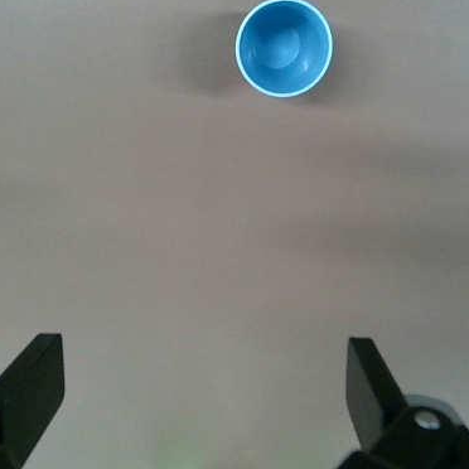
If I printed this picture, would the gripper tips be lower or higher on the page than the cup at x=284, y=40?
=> lower
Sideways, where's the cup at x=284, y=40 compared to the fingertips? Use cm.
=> right 5.7
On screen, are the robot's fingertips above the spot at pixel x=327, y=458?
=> yes
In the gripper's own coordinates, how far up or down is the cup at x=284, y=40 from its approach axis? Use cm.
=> up 15.0
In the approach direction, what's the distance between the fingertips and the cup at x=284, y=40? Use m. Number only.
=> 0.347
